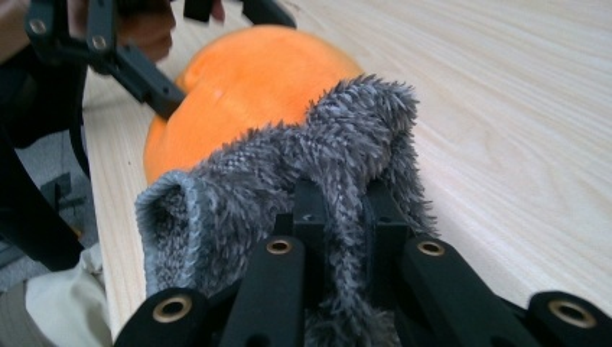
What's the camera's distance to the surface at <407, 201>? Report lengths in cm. 9.7 centimetres
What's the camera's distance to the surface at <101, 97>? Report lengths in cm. 32.5 centimetres
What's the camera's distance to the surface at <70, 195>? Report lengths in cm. 131.2 centimetres
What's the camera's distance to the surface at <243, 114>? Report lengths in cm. 13.1 centimetres
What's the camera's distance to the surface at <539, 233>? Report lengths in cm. 15.6 centimetres
